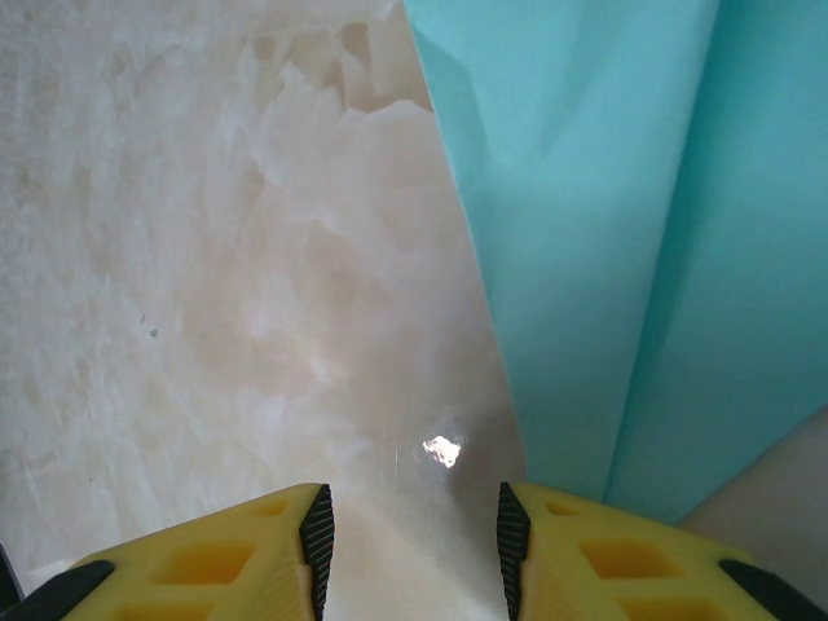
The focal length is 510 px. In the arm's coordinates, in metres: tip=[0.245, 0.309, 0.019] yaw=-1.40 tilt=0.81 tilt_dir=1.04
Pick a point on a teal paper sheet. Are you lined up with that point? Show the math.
Teal paper sheet: at (637, 142)
Where the gripper would land if it went straight down: (456, 491)
Offset right in the image ≈ 0.036 m
Offset up in the image ≈ 0.063 m
Image right, in the arm's axes = (cos(yaw), sin(yaw)) = (cos(-1.40), sin(-1.40)) = (0.170, -0.985)
Image up, in the arm's axes = (-sin(yaw), cos(yaw)) = (0.985, 0.170)
Move = offset right × image right + offset up × image up = 0.036 × (0.170, -0.985) + 0.063 × (0.985, 0.170) = (0.068, -0.025) m
Target = tip + move = (0.245, 0.309) + (0.068, -0.025) = (0.313, 0.284) m
Length of the move = √(0.068² + (-0.025)²) = 0.072 m
Lined up (within 0.02 m)? 0.072 ≥ 0.02, so no
